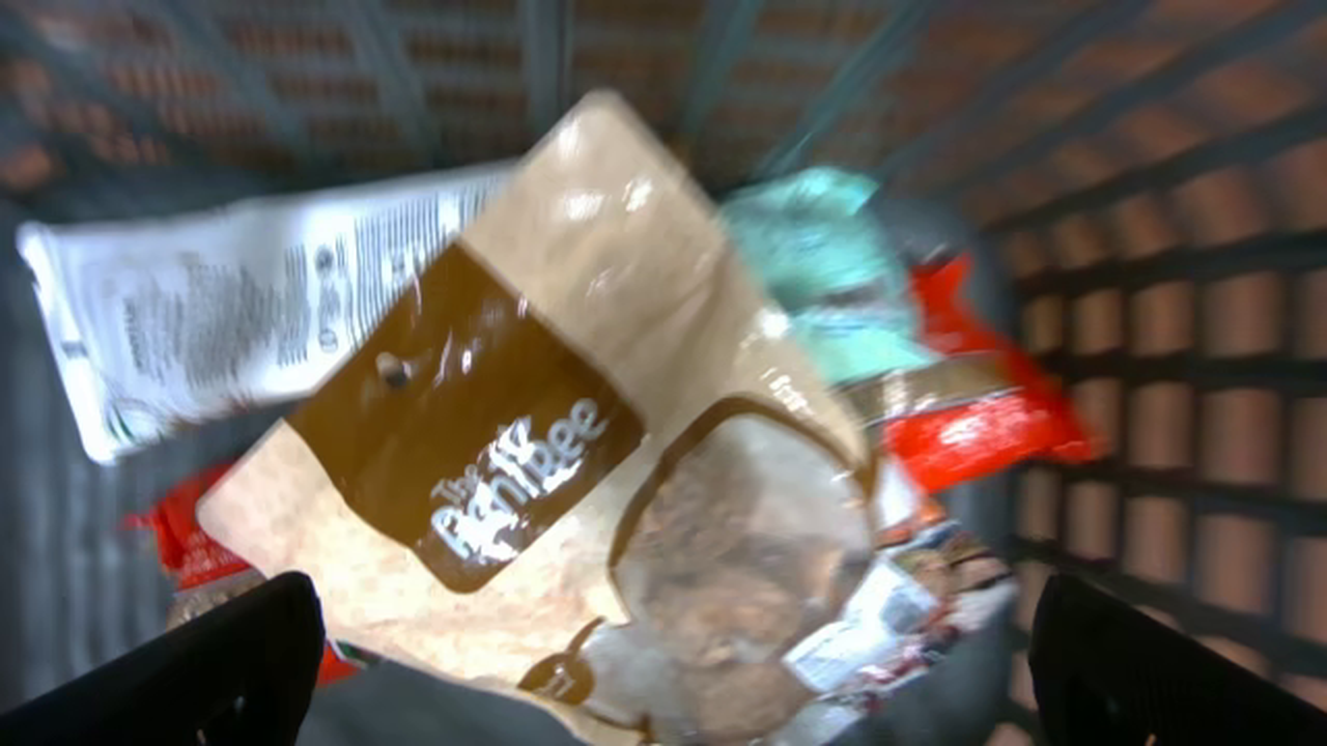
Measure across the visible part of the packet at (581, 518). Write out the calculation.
Real size ≈ 14.3 cm
Opposite edges: (434, 674), (777, 314)
Size in the image = √((777 − 434)² + (674 − 314)²) = 497 px
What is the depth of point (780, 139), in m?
0.195
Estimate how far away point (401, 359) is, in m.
0.159
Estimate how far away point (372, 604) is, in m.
0.177
